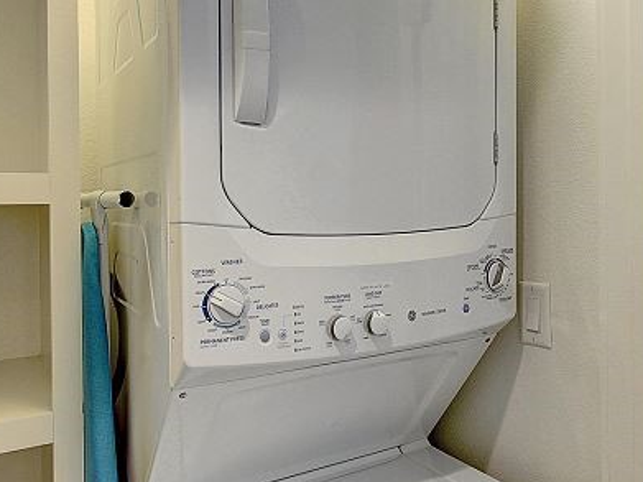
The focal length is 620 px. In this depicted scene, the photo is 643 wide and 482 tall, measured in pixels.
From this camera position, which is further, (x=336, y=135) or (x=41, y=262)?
(x=41, y=262)

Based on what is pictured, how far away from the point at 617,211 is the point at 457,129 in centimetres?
37

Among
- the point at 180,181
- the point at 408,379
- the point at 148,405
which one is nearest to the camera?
the point at 180,181

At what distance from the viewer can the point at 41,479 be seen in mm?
1561

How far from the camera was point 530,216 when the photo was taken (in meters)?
1.49

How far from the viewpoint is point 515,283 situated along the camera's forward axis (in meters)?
1.42

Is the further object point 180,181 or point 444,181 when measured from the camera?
point 444,181

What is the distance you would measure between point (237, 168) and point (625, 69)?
825 mm

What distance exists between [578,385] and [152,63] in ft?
3.68

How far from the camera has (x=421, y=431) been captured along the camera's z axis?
1558 mm

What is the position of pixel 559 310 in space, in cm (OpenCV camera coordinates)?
(55, 16, 143)

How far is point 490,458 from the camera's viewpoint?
159cm

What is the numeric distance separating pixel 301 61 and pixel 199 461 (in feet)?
2.48

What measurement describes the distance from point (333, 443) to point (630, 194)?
811mm

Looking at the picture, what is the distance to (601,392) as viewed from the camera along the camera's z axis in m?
1.34

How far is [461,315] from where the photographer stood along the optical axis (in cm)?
130

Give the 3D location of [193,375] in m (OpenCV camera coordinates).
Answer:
(-0.21, 0.21, 1.00)

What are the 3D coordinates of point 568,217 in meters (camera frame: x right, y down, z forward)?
(0.56, -0.05, 1.40)

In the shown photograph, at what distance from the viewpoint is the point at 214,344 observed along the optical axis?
993 millimetres

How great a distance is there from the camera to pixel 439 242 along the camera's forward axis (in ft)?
4.18

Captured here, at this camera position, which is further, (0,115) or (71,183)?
(0,115)

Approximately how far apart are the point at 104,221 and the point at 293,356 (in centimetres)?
50

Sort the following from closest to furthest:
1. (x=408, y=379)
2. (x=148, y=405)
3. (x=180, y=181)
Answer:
(x=180, y=181), (x=148, y=405), (x=408, y=379)
